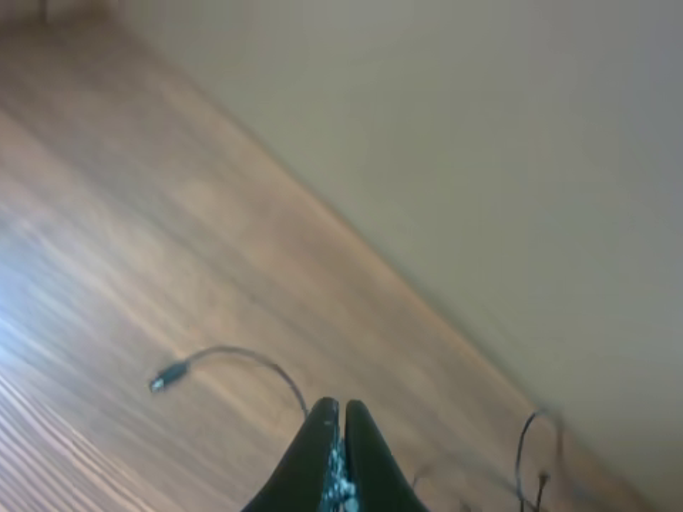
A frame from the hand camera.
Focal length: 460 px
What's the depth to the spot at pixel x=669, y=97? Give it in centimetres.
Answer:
52.0 cm.
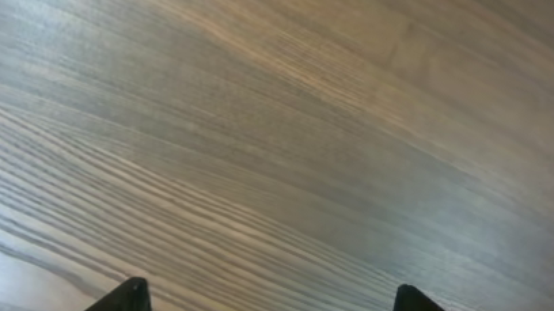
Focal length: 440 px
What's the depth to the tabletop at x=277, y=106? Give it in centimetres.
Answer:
39.4 cm.
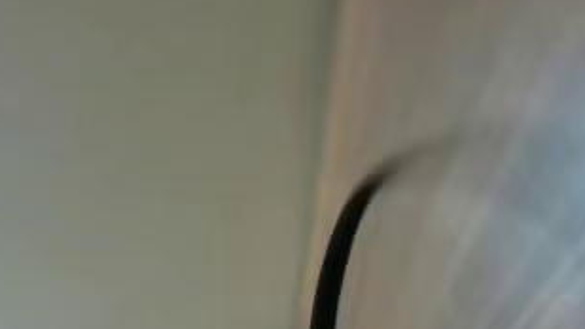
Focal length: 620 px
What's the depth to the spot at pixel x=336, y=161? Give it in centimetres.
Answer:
56.3 cm.
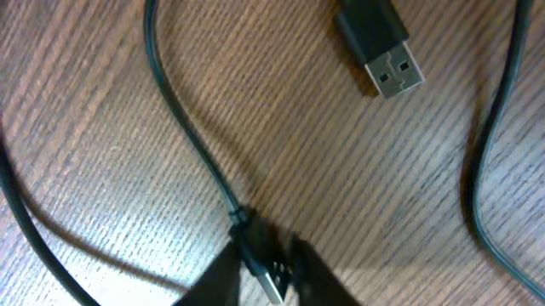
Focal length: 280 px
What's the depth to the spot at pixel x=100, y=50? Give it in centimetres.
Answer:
8.7 cm.
